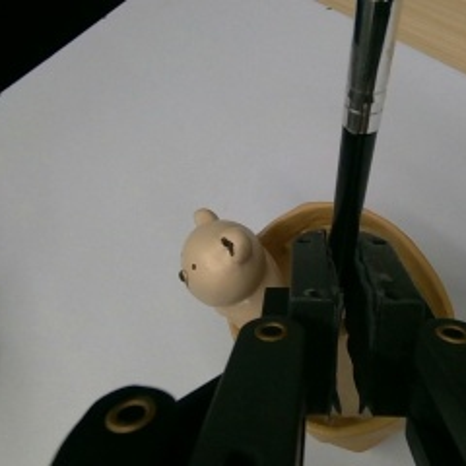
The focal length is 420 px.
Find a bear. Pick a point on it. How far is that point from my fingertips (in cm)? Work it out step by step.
Where the fingertips would meet: pixel (327, 265), depth ~ 11.2 cm
Bear: pixel (228, 274), depth ~ 12.0 cm
Forward = object depth - fingertip depth = 12.0 - 11.2 = 0.8 cm
Right of the fingertips ~ -2.8 cm
Down from the fingertips ~ 0.3 cm
Total distance = sqrt(forward**2 + right**2 + down**2) = sqrt(0.8**2 + (-2.8)**2 + 0.3**2) = 2.9 cm
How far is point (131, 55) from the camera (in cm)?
36.3
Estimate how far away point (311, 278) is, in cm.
8.5
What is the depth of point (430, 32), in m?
0.321
